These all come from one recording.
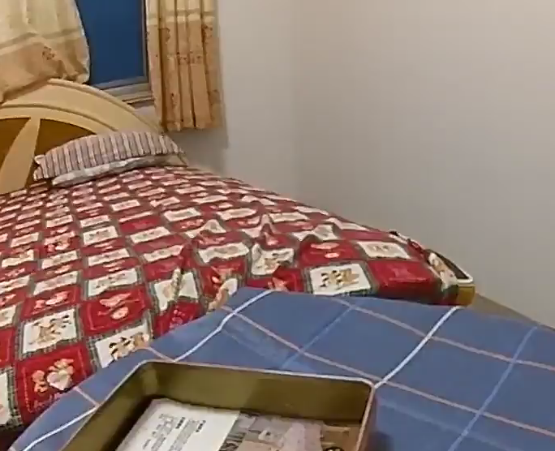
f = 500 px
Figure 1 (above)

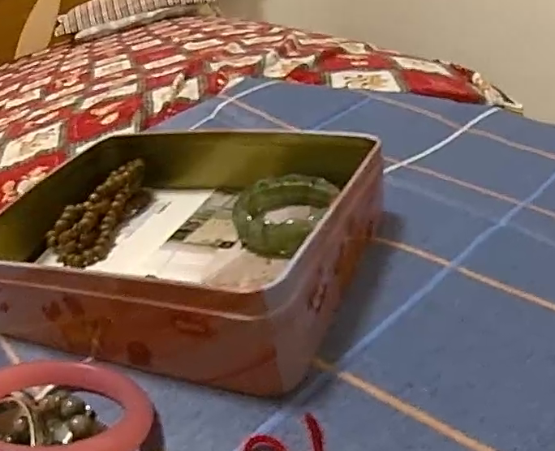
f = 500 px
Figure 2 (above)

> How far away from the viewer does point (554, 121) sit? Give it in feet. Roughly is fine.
5 ft.
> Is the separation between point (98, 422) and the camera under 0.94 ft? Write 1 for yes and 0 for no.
1
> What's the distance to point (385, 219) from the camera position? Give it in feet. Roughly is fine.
1 ft.
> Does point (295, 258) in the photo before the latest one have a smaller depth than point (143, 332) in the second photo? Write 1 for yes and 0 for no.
0
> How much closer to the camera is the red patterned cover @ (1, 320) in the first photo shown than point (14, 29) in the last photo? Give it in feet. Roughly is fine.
4 ft.
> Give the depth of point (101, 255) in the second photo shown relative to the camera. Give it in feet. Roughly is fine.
1 ft.
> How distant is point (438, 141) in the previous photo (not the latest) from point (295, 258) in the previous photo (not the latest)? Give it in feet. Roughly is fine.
4 ft.
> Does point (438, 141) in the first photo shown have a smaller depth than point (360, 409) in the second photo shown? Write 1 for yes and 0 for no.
0
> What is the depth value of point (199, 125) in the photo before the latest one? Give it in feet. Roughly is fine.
8 ft.
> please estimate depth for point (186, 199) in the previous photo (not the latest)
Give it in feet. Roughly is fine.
4 ft.
